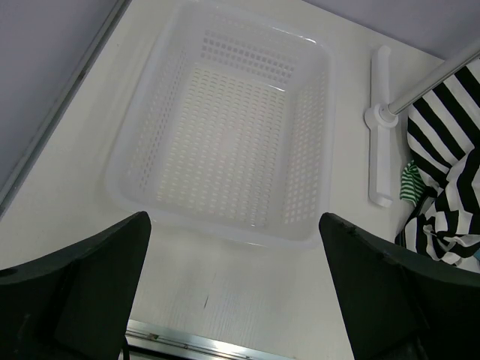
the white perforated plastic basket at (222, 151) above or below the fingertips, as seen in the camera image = Above.
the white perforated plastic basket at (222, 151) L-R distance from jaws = 3.0 cm left.
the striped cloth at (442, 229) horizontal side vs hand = Right.
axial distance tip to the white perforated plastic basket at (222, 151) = 26.1 cm.
